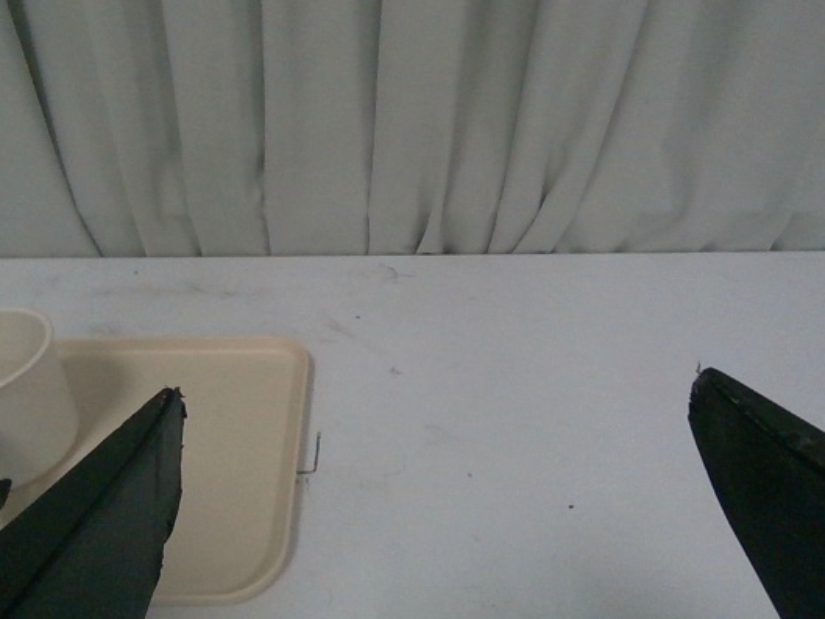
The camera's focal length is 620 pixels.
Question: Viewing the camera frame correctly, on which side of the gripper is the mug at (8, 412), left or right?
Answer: left

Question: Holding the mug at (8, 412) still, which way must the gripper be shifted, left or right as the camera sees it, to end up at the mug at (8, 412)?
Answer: left

